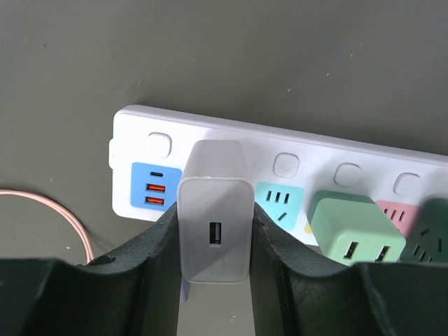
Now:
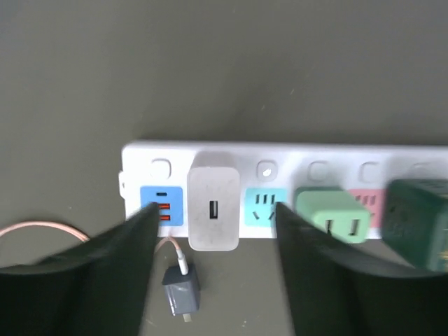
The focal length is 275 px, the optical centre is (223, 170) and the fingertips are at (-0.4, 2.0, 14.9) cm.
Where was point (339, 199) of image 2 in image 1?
[371, 218]
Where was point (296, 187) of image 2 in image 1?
[317, 190]
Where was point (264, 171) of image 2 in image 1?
[283, 166]
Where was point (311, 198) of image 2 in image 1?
[335, 208]
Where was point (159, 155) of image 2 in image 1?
[158, 128]
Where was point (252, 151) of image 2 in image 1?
[272, 140]
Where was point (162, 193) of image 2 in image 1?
[158, 173]
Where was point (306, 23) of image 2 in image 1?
out of view
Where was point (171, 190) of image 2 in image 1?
[169, 172]
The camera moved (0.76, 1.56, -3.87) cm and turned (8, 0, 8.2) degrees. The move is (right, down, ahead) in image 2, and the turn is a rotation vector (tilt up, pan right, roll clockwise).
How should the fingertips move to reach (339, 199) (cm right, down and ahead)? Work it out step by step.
In image 1: (371, 218)
Lens distortion: small
With the camera's turn undone = (371, 218) rotated by (-8, 0, -8.2) degrees = (384, 236)
Parallax in x = 384 − 339 = 45 px
Pixels from centre = 384 − 223 = 161 px
Depth = (focal length × move right − pixels from centre × move ahead) / parallax = (275 × 0.76 − 161 × (-3.87)) / 45 = (209 − (-623.07)) / 45 = 832.07 / 45 = 18.5 cm
Right of the camera = (x − centre x) × depth / focal length = (339 − 223) × 18.5 / 275 = 7.8 cm
Down from the camera = (y − centre y) × depth / focal length = (199 − 170) × 18.5 / 275 = 2.0 cm
Offset = (right, down, depth) − fingertips = (7.8, 2.0, 18.5) − (-0.4, 2.0, 14.9) = (8.2, 0.0, 3.6) cm
Between the fingers? no
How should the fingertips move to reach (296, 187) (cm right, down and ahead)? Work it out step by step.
In image 1: (317, 190)
Lens distortion: small
With the camera's turn undone = (317, 190) rotated by (-8, 0, -8.2) degrees = (323, 215)
Parallax in y = 215 − 187 = 28 px
Pixels from centre = 215 − 170 = 45 px
Depth = (focal length × move down − pixels from centre × move ahead) / parallax = (275 × 1.56 − 45 × (-3.87)) / 28 = (429 − (-174.15)) / 28 = 603.15 / 28 = 21.5 cm
Right of the camera = (x − centre x) × depth / focal length = (296 − 223) × 21.5 / 275 = 5.7 cm
Down from the camera = (y − centre y) × depth / focal length = (187 − 170) × 21.5 / 275 = 1.3 cm
Offset = (right, down, depth) − fingertips = (5.7, 1.3, 21.5) − (-0.4, 2.0, 14.9) = (6.1, -0.7, 6.6) cm
Between the fingers? no
